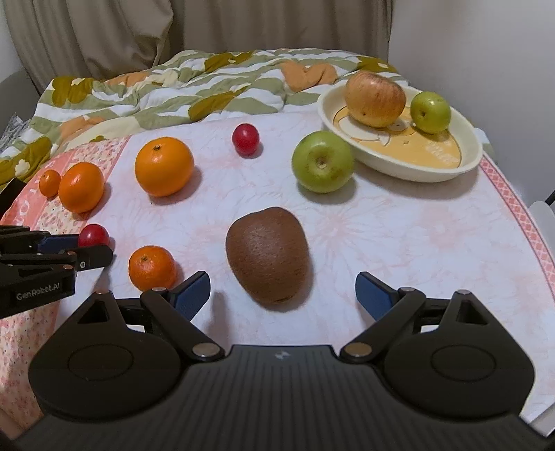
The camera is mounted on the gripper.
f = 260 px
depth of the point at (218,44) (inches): 46
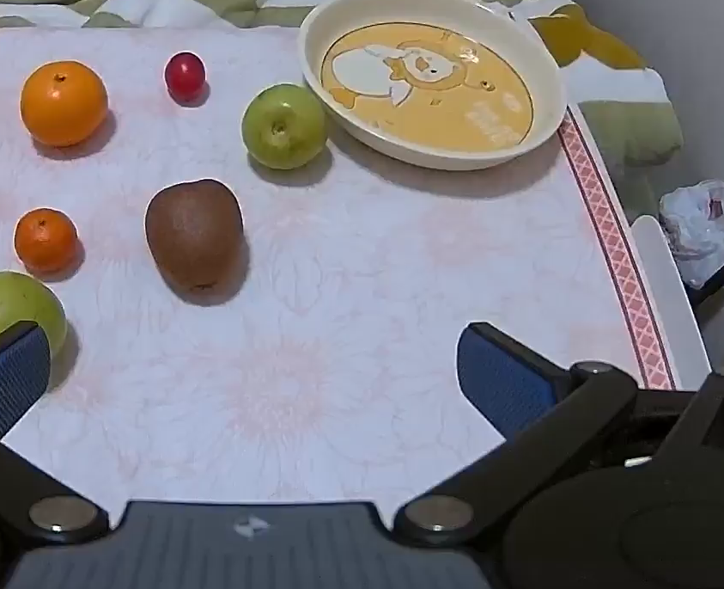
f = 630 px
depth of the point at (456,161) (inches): 15
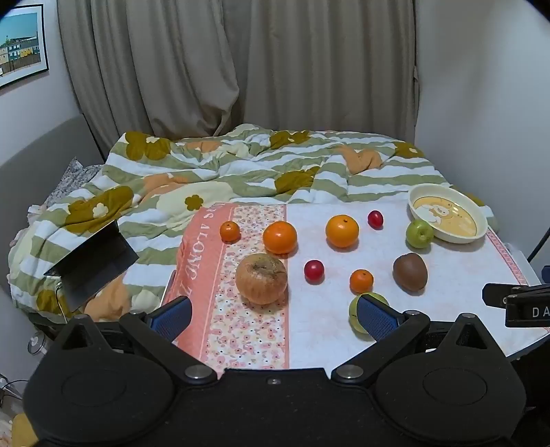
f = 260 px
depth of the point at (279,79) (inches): 52
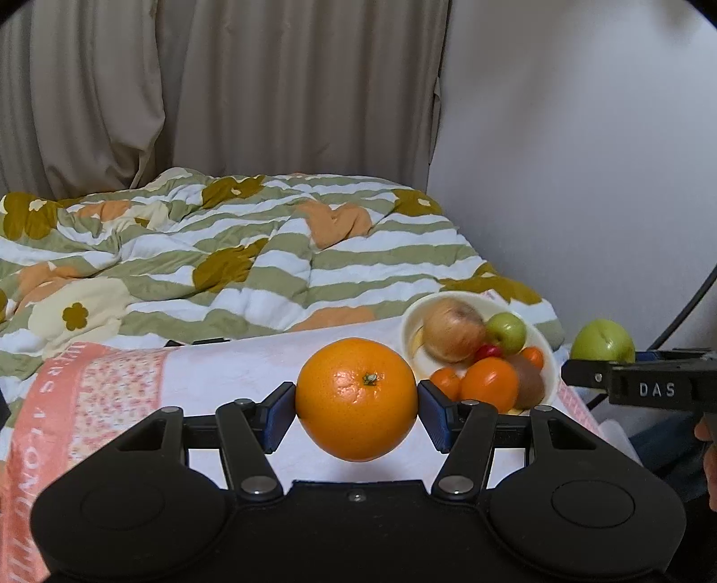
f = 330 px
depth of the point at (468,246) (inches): 37
